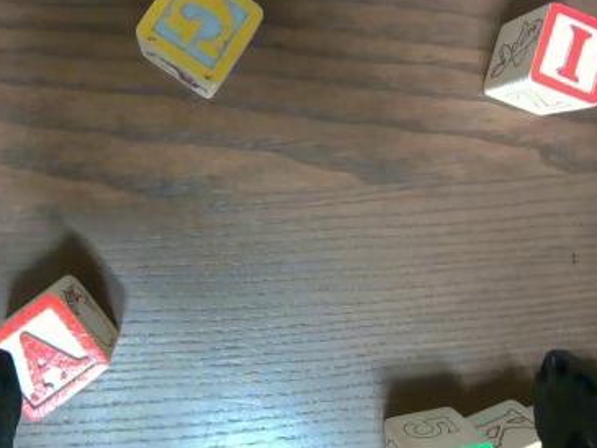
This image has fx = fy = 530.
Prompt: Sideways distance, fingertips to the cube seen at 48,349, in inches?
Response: 2.7 in left

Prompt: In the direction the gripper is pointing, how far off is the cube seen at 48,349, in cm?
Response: roughly 5.3 cm

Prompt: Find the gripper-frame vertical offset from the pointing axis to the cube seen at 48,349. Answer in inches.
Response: 1.6 in down

